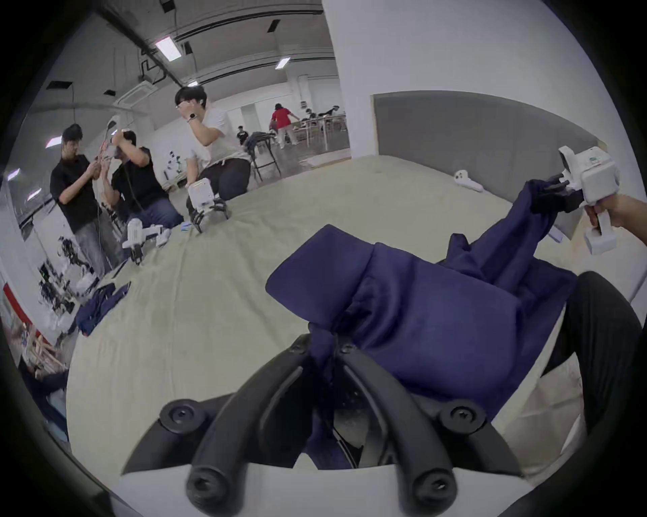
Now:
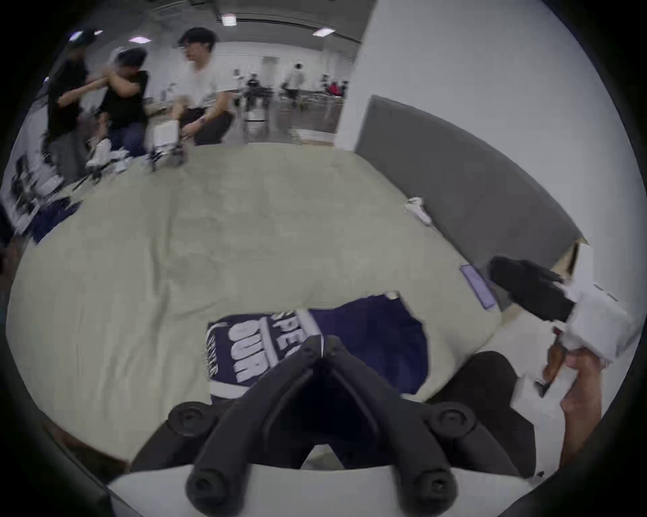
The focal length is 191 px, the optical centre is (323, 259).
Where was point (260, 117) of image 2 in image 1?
[268, 160]
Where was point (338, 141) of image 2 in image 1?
[354, 152]
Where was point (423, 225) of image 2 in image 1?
[478, 192]
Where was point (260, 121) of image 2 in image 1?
[269, 163]
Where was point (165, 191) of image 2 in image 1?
[228, 243]
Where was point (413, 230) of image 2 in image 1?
[475, 199]
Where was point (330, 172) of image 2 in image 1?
[375, 177]
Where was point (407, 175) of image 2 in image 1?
[441, 154]
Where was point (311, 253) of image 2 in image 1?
[415, 248]
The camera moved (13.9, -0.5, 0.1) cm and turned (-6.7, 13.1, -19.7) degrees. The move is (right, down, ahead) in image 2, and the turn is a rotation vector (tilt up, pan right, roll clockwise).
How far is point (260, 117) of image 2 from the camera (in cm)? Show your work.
Match in image 1: (268, 160)
Lens distortion: too large to triangulate
Depth by eye ≈ 227.5 cm
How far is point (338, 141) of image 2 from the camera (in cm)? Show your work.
Match in image 1: (354, 152)
Lens distortion: too large to triangulate
Depth by eye ≈ 136.7 cm
